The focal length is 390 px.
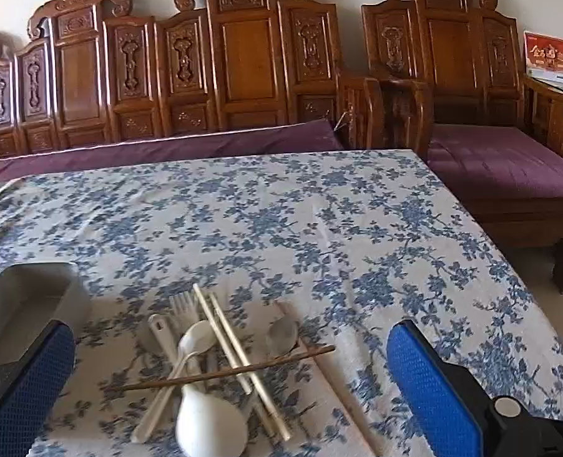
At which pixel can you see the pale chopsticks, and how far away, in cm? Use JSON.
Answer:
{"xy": [264, 394], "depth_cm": 30.0}

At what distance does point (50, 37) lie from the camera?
1.29 meters

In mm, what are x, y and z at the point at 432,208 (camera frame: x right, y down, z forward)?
(243, -31, 586)

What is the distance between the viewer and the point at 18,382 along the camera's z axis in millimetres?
72

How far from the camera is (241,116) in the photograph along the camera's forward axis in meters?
1.40

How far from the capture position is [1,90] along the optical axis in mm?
1352

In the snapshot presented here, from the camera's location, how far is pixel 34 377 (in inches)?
3.15

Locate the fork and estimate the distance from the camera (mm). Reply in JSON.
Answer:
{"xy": [183, 305], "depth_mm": 416}

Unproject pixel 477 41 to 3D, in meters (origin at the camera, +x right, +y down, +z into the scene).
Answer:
(0.820, -0.736, 1.278)

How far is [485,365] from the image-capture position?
0.32 m

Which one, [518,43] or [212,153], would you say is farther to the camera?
[518,43]

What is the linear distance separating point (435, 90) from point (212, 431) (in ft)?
4.75

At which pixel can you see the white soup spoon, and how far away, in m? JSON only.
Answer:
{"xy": [211, 428], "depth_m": 0.259}

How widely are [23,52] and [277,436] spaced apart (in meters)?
1.81

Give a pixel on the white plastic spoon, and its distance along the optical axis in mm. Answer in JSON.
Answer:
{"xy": [181, 371], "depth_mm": 327}

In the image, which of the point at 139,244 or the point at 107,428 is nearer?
the point at 107,428

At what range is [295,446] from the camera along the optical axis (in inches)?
10.57

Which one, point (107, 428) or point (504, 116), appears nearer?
point (107, 428)

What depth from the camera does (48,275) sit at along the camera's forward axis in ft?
1.33

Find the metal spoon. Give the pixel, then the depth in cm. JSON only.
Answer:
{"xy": [283, 336], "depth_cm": 35.9}

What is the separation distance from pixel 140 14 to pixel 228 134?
65.4 centimetres

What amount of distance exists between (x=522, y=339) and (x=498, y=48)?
4.677ft
